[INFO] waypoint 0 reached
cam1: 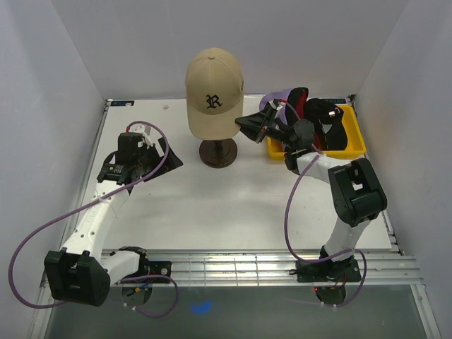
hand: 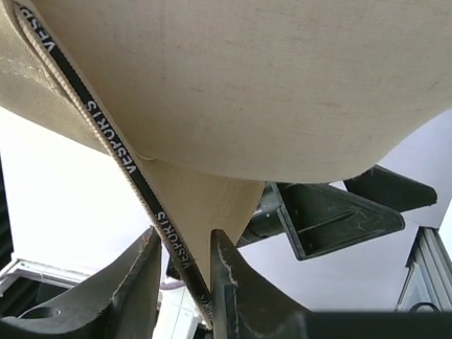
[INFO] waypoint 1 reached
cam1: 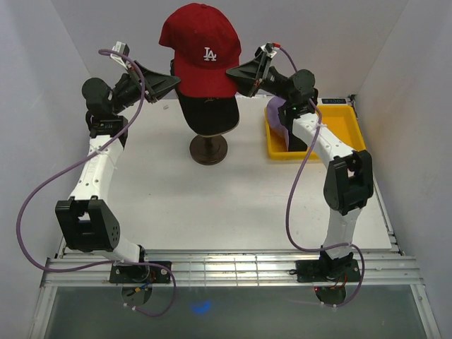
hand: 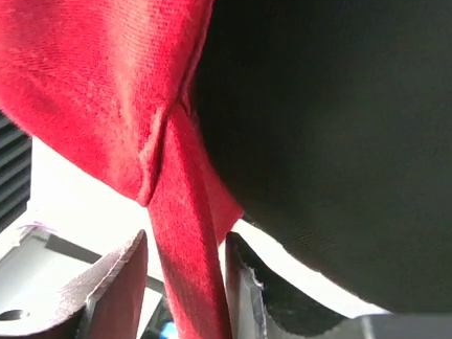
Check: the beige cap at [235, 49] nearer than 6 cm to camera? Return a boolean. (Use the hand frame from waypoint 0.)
false
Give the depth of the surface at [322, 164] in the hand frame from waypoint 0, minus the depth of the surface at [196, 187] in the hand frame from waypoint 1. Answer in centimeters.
5.1 cm
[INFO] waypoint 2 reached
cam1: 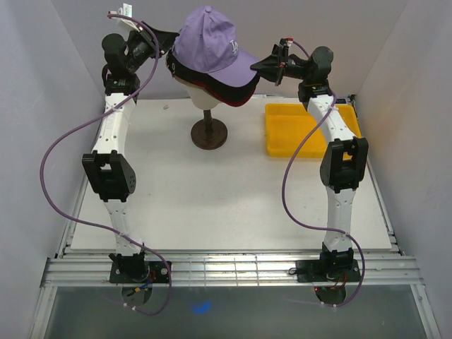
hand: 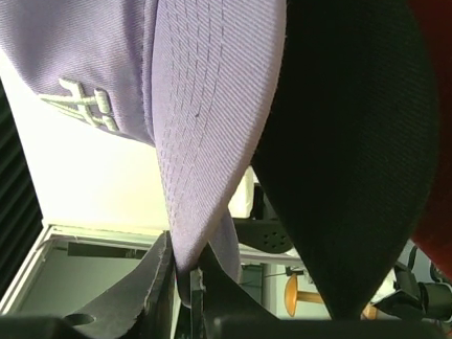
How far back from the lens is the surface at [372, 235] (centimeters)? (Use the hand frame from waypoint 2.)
around 11.7 cm
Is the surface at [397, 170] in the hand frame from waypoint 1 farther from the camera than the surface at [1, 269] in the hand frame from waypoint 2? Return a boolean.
false
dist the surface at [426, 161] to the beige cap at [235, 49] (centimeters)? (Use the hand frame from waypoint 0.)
around 71.1 cm
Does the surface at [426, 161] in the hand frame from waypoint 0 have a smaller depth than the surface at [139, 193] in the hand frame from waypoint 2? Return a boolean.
true
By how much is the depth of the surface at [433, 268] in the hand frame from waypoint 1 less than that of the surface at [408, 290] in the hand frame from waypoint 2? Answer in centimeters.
54.5 cm
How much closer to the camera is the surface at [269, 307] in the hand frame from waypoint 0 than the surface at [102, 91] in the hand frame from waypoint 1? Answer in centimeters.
3.7 cm
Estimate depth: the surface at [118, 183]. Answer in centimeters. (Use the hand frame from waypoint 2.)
around 101.1 cm
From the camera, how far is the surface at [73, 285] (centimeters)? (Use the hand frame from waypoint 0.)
around 99.4 cm
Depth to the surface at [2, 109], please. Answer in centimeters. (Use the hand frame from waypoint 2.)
around 264.3 cm
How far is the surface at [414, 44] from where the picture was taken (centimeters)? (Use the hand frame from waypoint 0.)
around 12.6 cm
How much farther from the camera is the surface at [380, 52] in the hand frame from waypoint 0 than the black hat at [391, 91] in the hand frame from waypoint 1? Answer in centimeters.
2.2 cm
